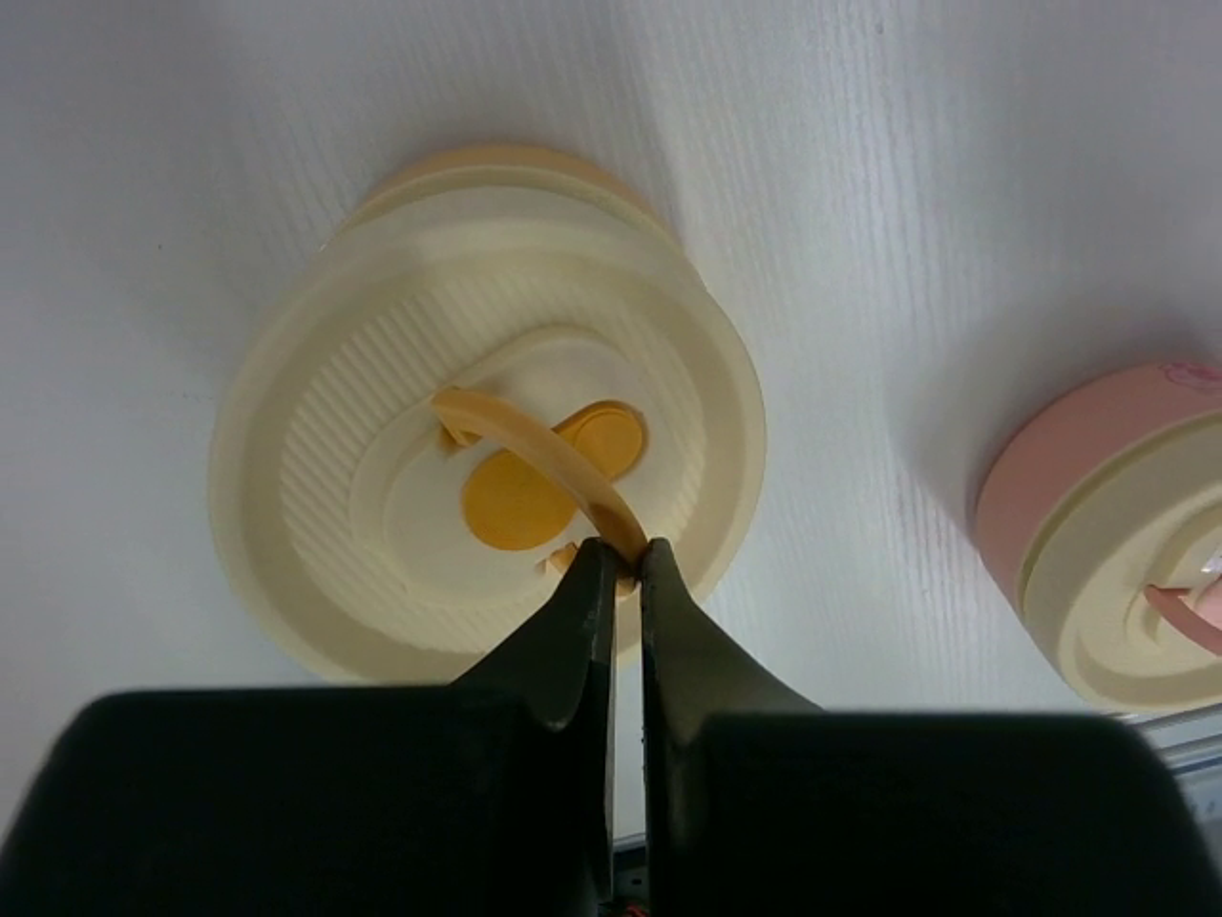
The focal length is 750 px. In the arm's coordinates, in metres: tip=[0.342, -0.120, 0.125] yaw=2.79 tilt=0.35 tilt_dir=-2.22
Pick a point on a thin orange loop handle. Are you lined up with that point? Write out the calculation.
Thin orange loop handle: at (545, 444)
Going straight down, the gripper lands at: (615, 490)
Error right in the picture ≈ -0.015 m
Error up in the picture ≈ 0.022 m
Picture right, in the arm's axes = (cos(yaw), sin(yaw)) = (cos(2.79), sin(2.79)) = (-0.939, 0.344)
Picture up, in the arm's axes = (-sin(yaw), cos(yaw)) = (-0.344, -0.939)
Move = error right × picture right + error up × picture up = -0.015 × (-0.939, 0.344) + 0.022 × (-0.344, -0.939) = (0.007, -0.026) m
New position = tip + move = (0.342, -0.120) + (0.007, -0.026) = (0.349, -0.146) m
Distance to move = √(0.007² + (-0.026)²) = 0.027 m
Lined up (within 0.02 m)? 0.027 ≥ 0.02, so no
